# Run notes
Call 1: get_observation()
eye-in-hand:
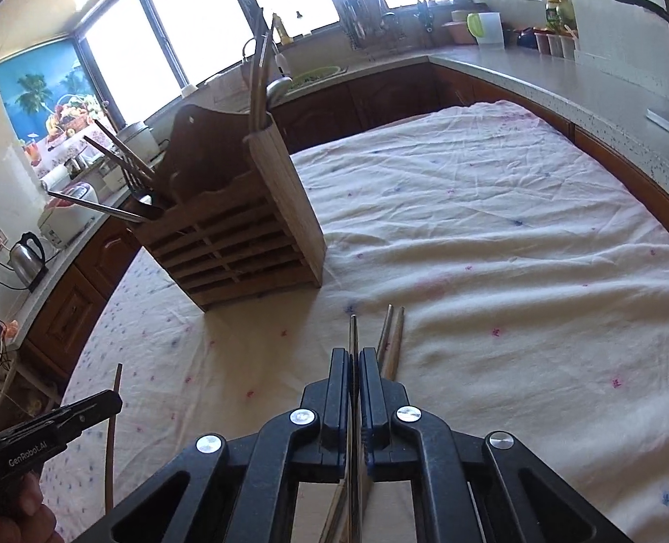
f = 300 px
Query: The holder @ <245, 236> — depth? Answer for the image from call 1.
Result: 232 mm.
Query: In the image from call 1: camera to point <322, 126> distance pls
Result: 1215 mm.
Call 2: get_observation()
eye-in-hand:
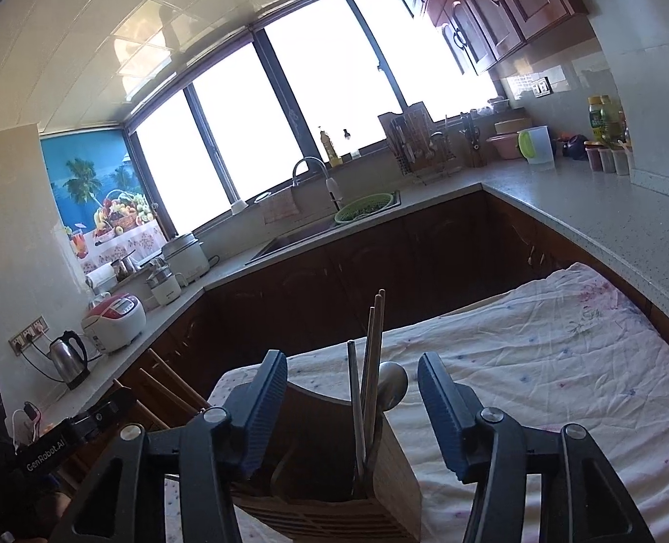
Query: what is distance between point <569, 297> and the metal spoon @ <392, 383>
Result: 373 mm.
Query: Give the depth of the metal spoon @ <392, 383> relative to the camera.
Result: 191 mm.
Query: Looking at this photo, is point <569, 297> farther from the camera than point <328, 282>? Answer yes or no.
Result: No.
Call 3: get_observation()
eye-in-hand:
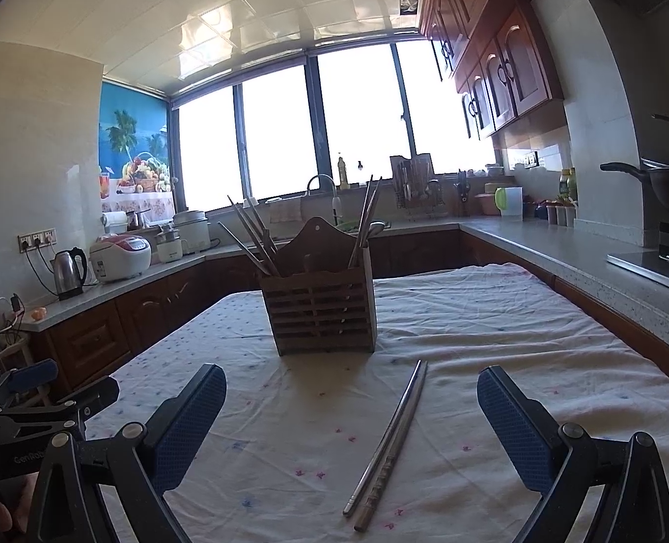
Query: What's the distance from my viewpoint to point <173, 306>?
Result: 1383 mm.
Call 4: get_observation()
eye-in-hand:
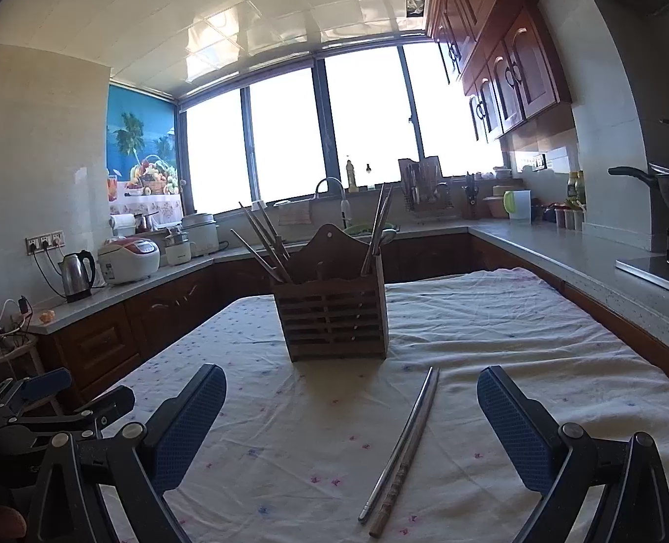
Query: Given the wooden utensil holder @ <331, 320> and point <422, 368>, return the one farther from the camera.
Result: The wooden utensil holder @ <331, 320>.
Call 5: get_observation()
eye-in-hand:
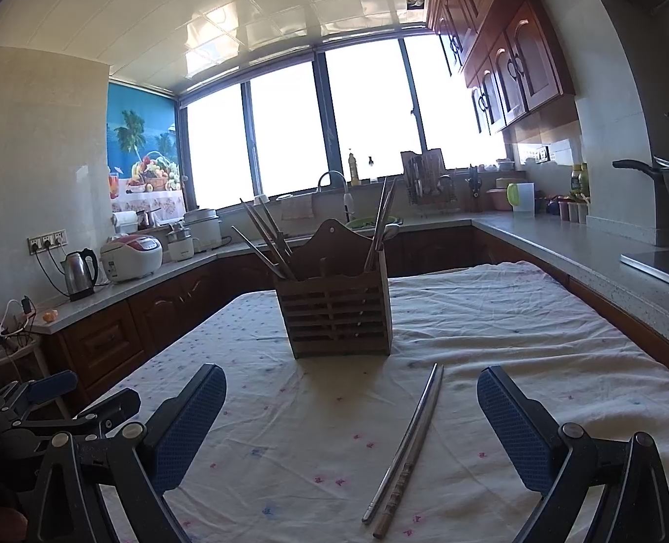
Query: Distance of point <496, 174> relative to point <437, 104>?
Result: 694 mm.
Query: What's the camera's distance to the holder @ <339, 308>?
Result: 396 mm.
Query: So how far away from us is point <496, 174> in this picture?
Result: 1722 mm.
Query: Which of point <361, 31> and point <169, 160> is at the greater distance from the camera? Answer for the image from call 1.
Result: Point <361, 31>.
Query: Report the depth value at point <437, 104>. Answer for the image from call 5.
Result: 1900 mm.
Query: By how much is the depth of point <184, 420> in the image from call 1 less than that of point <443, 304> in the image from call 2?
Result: 1102 mm.
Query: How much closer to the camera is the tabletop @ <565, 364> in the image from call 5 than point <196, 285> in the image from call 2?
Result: 1376 mm.
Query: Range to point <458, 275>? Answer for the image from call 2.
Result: 1240 mm.
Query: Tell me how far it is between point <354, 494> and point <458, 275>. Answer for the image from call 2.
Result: 1207 mm.
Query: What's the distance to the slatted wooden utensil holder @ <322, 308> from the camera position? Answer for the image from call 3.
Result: 398 mm.
